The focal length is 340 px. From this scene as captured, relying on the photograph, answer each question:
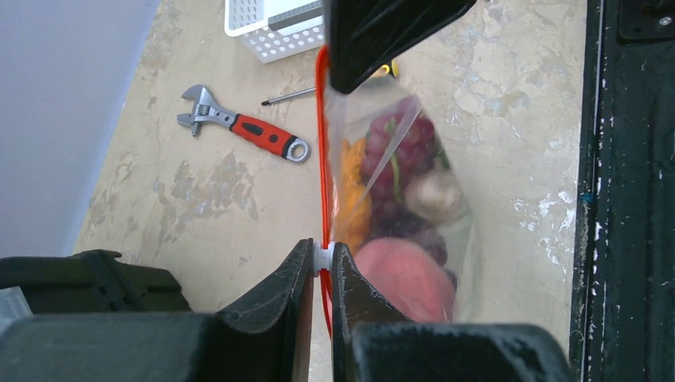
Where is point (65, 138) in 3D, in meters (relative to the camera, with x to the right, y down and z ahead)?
(-0.450, -0.087, 0.553)

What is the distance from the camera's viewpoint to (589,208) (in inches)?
13.27

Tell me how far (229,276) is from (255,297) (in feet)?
1.29

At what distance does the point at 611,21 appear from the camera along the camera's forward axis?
1.222 feet

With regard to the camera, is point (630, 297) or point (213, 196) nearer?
point (630, 297)

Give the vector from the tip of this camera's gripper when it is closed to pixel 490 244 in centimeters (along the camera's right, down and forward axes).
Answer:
(16.4, 3.0, 21.1)

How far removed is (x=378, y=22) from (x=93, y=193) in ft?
2.02

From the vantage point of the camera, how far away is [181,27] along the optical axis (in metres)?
0.62

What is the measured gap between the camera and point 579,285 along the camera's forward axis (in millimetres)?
325

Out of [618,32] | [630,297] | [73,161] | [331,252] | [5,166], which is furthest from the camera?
[73,161]

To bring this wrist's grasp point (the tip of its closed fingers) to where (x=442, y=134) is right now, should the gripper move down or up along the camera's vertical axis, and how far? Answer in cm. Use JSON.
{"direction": "up", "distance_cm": 9.3}

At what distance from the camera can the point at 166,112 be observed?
0.57m

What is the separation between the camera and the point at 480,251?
1.184ft

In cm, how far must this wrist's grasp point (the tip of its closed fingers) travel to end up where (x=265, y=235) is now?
31.6

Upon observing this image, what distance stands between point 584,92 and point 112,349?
45.4 centimetres

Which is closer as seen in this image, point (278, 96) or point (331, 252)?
point (331, 252)

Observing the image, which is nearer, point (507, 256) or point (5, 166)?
point (507, 256)

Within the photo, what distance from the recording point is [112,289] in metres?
0.35

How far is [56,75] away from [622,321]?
0.79 metres

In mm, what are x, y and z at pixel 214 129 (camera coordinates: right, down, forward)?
(-195, -97, 525)

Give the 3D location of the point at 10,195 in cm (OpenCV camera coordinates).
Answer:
(-48.6, 0.4, 49.9)

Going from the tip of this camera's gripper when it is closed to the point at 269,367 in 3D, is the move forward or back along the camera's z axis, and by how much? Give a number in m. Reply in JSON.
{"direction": "back", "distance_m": 0.100}

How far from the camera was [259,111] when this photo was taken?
505mm

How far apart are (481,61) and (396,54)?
0.972 feet

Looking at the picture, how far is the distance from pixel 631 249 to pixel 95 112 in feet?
2.54

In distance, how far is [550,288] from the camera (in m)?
0.33

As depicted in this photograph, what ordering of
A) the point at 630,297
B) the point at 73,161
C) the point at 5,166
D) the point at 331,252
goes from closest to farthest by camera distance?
the point at 331,252
the point at 630,297
the point at 5,166
the point at 73,161
